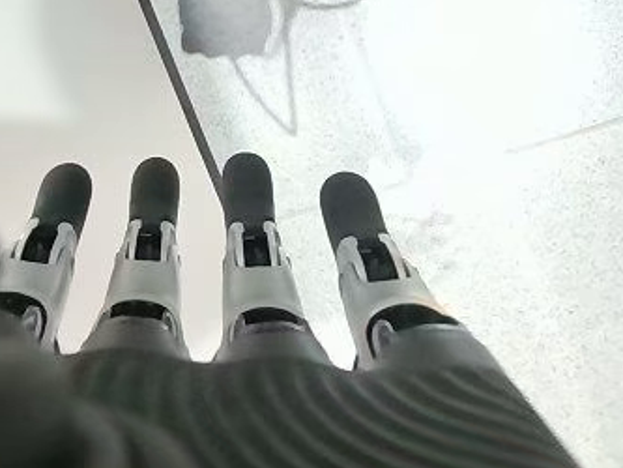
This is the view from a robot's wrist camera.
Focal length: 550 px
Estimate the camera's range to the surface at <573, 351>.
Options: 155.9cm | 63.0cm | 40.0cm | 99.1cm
63.0cm
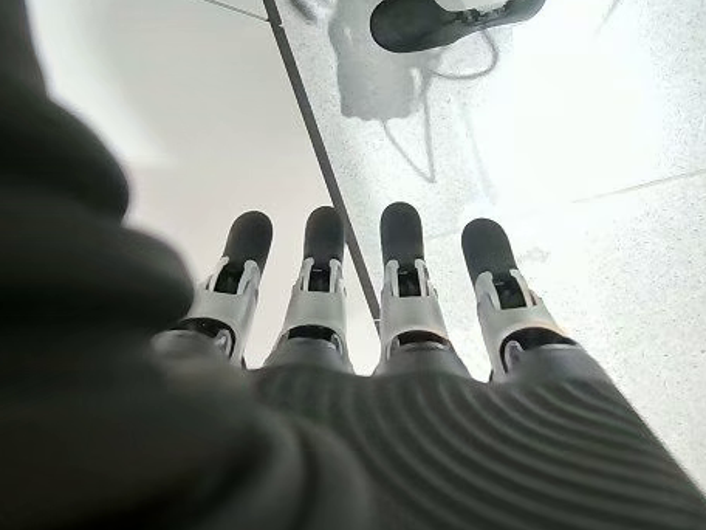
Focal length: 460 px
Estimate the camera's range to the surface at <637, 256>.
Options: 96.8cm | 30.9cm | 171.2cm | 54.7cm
54.7cm
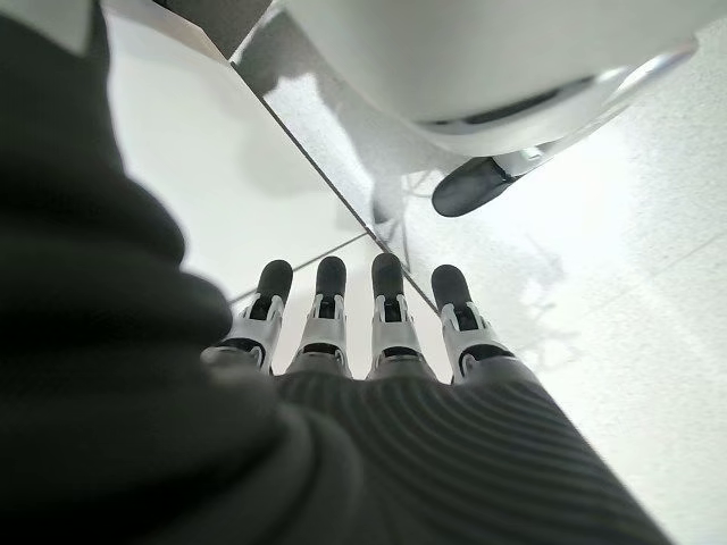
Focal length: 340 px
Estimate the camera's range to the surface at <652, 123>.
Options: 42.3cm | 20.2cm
42.3cm
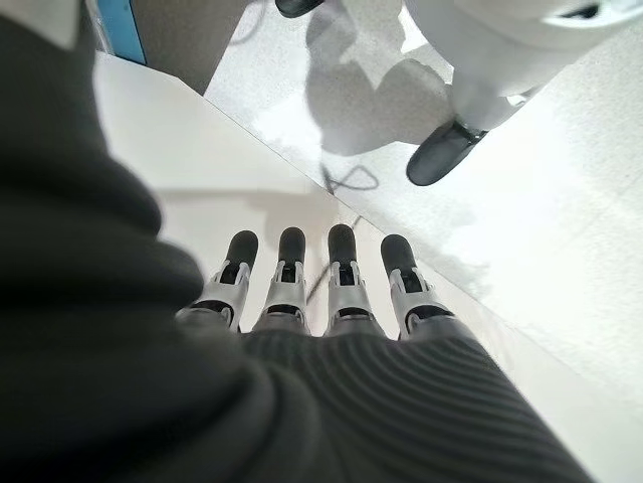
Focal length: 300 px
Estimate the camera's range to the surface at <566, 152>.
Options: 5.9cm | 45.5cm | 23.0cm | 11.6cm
45.5cm
